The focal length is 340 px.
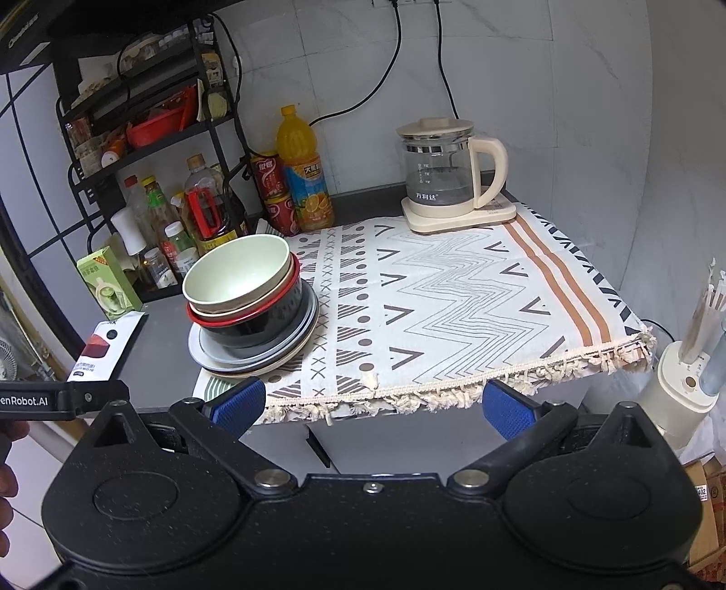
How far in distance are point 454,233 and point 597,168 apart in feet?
1.884

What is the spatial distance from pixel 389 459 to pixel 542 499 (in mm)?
566

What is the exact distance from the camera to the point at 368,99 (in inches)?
25.29

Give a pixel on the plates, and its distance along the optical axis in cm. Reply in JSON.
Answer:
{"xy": [254, 359], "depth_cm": 39.6}

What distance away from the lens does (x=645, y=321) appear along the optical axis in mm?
892

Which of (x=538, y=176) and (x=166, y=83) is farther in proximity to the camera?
(x=538, y=176)

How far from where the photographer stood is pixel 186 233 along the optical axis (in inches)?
24.62

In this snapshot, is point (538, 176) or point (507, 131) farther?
point (538, 176)

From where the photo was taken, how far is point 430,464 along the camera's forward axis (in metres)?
0.573

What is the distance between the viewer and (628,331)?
0.378 meters

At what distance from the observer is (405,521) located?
4.6cm

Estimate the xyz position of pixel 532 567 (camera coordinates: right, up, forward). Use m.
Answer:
(0.023, -0.039, 0.033)

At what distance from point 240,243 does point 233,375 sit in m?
0.196

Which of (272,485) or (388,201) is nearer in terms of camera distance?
(272,485)

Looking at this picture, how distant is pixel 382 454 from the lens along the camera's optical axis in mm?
540

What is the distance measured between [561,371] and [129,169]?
99.5 cm

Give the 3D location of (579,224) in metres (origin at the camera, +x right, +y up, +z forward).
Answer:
(0.635, 0.233, 0.883)

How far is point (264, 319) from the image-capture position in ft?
1.294
